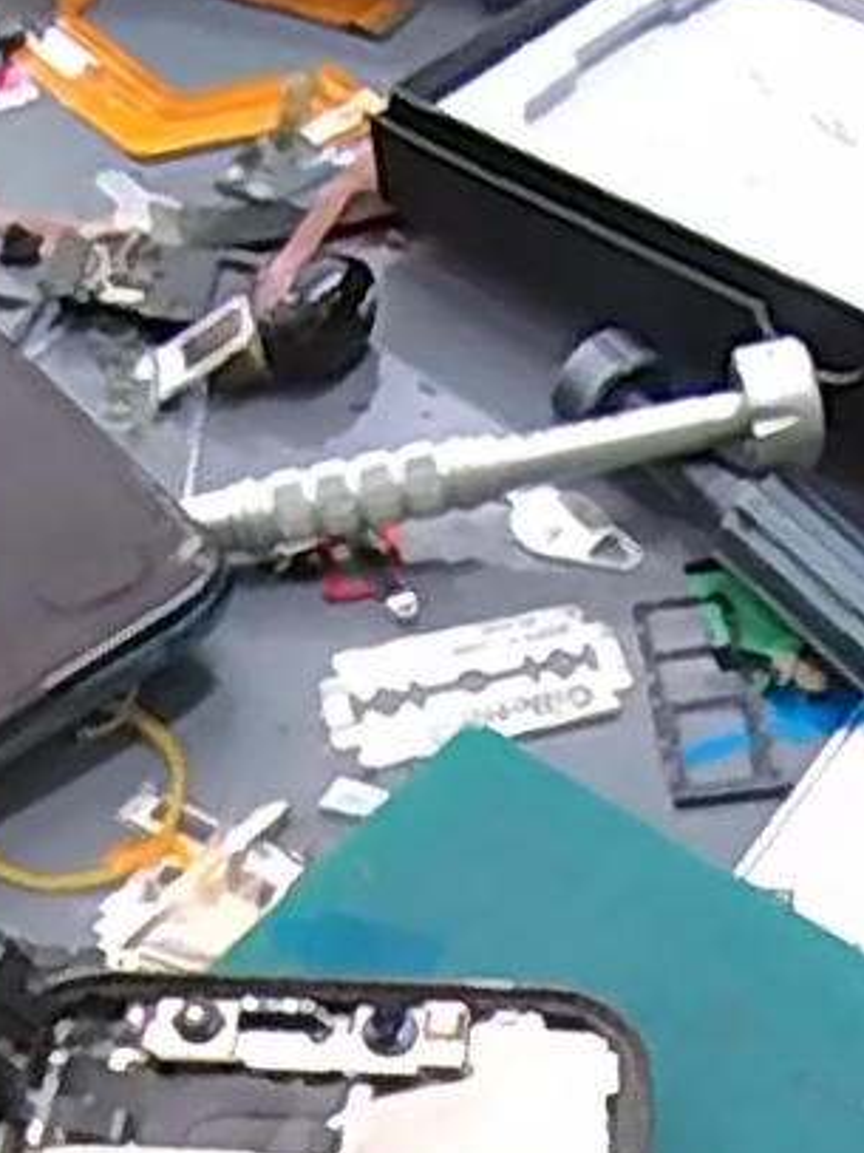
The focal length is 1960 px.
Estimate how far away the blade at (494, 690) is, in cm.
27.5
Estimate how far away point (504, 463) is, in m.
0.272
